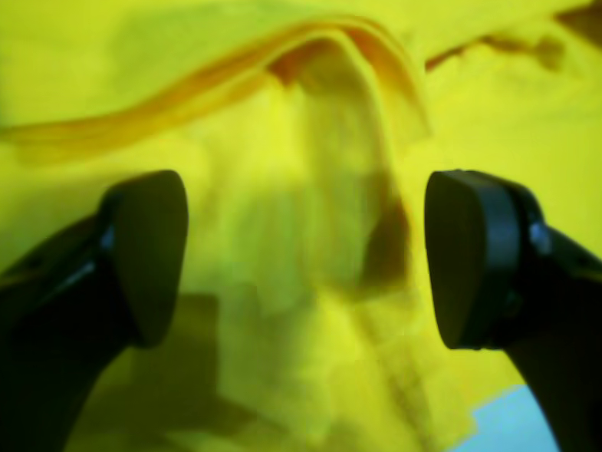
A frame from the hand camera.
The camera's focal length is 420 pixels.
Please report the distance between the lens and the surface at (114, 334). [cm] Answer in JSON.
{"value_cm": 8.5}
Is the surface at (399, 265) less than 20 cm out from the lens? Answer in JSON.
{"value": true}
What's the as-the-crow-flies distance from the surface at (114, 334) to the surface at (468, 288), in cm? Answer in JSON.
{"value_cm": 7.2}
